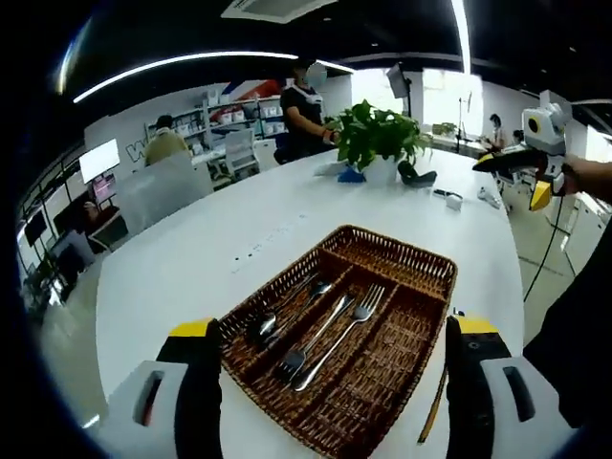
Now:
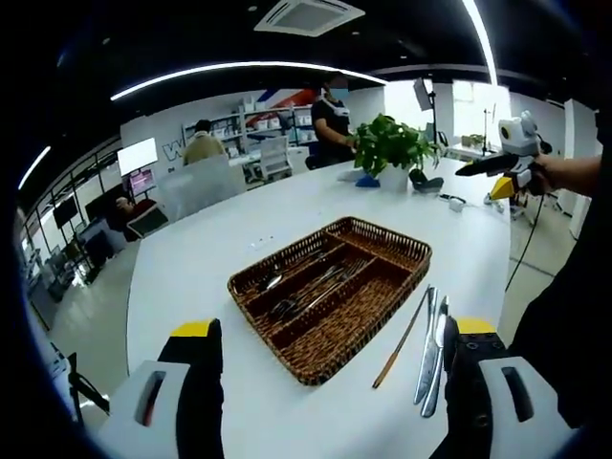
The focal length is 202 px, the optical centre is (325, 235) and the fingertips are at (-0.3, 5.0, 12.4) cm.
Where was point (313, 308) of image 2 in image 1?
[329, 362]
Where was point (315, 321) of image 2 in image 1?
[335, 380]
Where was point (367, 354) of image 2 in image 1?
[407, 409]
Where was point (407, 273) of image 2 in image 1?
[440, 304]
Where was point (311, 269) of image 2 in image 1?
[316, 308]
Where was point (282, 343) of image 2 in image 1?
[299, 417]
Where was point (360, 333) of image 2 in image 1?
[397, 388]
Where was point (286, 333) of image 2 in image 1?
[301, 403]
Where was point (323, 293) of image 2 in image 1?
[338, 339]
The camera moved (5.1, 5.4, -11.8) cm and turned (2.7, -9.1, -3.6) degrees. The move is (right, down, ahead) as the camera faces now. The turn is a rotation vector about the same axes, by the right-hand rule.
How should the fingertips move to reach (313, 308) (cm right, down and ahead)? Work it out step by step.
Same point in image 1: (329, 362)
Lens distortion: too large to triangulate
Depth ≈ 29.7 cm
Right of the camera ≈ -1.8 cm
Down from the camera ≈ 11.3 cm
Offset = (right, down, depth) − fingertips = (-1.8, 11.3, 29.7) − (-0.3, 5.0, 12.4) = (-1.5, 6.3, 17.3) cm
Would closing now pinch that exact spot? no
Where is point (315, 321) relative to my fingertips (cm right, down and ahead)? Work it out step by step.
Same point in image 1: (335, 380)
Lens distortion: too large to triangulate
Depth ≈ 30.7 cm
Right of the camera ≈ -1.6 cm
Down from the camera ≈ 14.1 cm
Offset = (right, down, depth) − fingertips = (-1.6, 14.1, 30.7) − (-0.3, 5.0, 12.4) = (-1.3, 9.1, 18.3) cm
Would closing now pinch that exact spot? no
